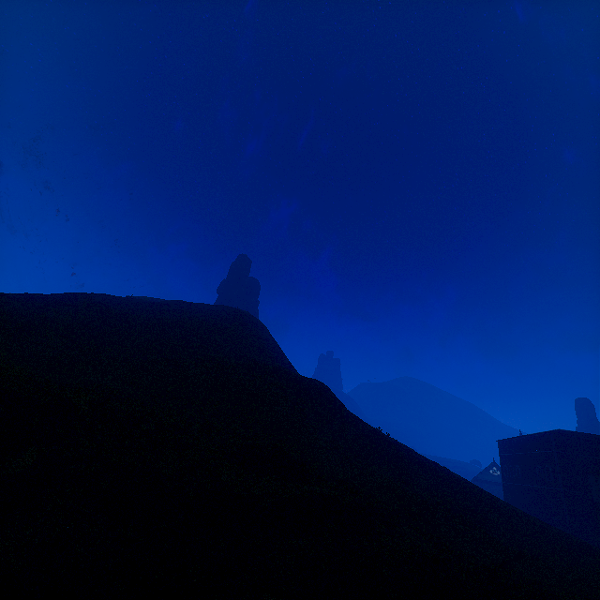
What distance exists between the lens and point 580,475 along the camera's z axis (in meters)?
34.6

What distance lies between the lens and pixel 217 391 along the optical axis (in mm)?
21297

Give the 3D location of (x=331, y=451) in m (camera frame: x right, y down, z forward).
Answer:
(2.60, 12.52, 24.81)

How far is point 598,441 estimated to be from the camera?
35812 mm

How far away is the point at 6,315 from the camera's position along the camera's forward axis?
71.7 ft

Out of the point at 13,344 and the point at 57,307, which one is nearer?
the point at 13,344

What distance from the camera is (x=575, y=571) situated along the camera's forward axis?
17266 millimetres

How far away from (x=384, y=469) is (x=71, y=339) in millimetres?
27036

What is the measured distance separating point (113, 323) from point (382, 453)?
28268 millimetres

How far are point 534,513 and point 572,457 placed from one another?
978cm

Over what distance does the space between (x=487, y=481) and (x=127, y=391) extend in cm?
8991

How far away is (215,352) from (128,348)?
7.87 meters

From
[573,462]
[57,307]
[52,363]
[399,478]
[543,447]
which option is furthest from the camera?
[543,447]

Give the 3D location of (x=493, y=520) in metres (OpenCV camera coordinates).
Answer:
(14.76, 16.83, 22.88)

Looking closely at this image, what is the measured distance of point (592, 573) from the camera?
1747 cm

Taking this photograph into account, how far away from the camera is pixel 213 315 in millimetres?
42906

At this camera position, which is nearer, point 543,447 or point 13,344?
point 13,344

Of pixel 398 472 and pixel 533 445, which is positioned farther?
pixel 533 445

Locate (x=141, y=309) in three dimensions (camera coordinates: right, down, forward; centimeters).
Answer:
(-2061, 128, 3891)

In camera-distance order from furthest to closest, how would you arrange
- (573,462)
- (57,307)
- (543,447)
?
(543,447) → (573,462) → (57,307)

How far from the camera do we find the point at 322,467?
18.7 m

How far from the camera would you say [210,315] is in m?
42.6

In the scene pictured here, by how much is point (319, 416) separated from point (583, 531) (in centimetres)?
3285
